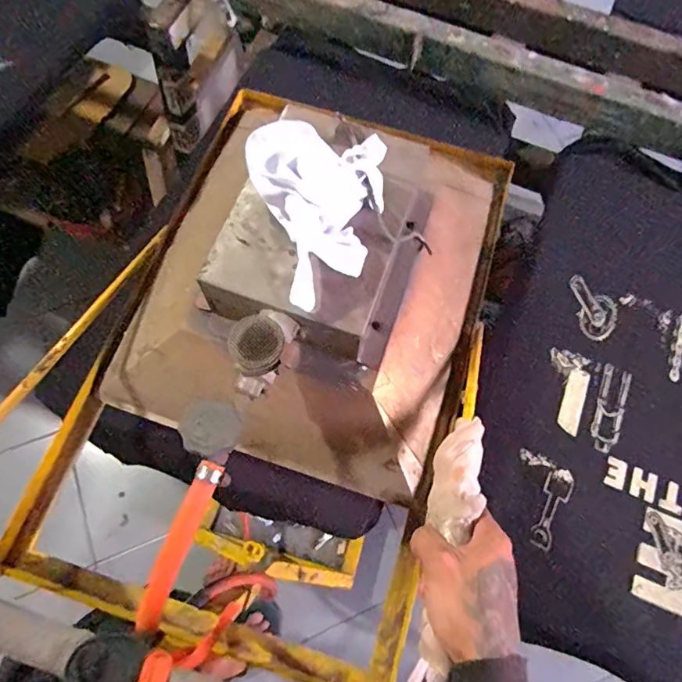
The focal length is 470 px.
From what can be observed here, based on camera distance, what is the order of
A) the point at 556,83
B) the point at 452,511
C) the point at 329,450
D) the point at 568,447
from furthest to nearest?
the point at 556,83, the point at 568,447, the point at 329,450, the point at 452,511

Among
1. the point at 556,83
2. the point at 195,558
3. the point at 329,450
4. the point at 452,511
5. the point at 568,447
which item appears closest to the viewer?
the point at 452,511

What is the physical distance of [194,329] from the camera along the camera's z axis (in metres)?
0.471

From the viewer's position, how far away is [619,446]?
0.545 metres

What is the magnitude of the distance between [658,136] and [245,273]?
63.8cm

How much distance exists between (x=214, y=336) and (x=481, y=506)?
11.44 inches

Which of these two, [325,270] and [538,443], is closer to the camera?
[325,270]

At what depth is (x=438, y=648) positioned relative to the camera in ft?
1.053

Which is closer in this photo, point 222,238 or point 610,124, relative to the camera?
point 222,238

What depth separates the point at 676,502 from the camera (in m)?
0.525

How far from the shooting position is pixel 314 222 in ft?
1.261

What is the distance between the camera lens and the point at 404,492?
46.5cm

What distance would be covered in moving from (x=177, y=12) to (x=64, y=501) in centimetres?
112.3

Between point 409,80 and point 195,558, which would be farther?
point 195,558

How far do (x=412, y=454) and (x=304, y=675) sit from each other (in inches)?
8.53

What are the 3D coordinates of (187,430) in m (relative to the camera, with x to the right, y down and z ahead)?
(-0.159, 0.092, 0.487)

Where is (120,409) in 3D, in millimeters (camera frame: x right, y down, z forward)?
(-228, 71, 487)

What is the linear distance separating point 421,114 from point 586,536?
2.083 feet

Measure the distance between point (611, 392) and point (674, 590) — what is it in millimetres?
214

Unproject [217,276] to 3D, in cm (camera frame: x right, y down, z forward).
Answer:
(-10.4, -5.4, 39.7)

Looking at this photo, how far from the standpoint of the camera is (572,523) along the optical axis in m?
0.520

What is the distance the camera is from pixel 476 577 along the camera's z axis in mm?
329

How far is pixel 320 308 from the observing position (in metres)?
0.387
